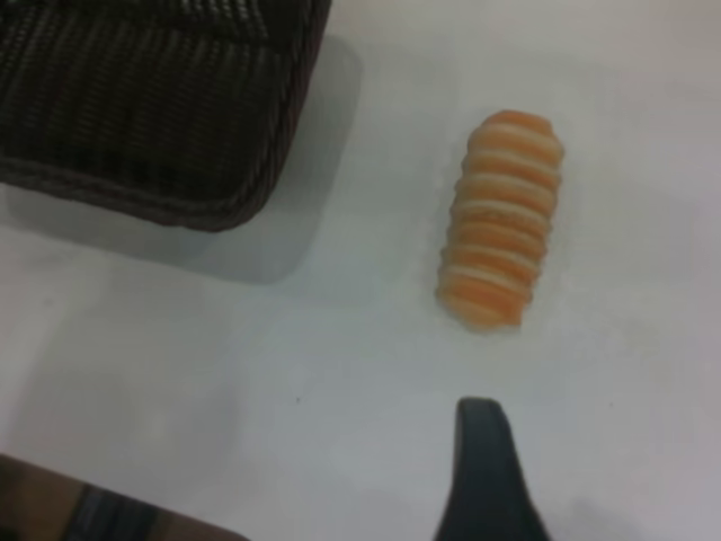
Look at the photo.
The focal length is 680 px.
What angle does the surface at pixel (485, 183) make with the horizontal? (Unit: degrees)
roughly 15°

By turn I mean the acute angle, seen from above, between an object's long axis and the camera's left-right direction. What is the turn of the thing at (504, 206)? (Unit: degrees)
roughly 75°

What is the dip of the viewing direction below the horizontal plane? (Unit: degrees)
roughly 69°

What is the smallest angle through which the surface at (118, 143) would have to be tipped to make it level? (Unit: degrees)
roughly 1°

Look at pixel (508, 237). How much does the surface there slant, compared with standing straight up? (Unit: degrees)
roughly 82°

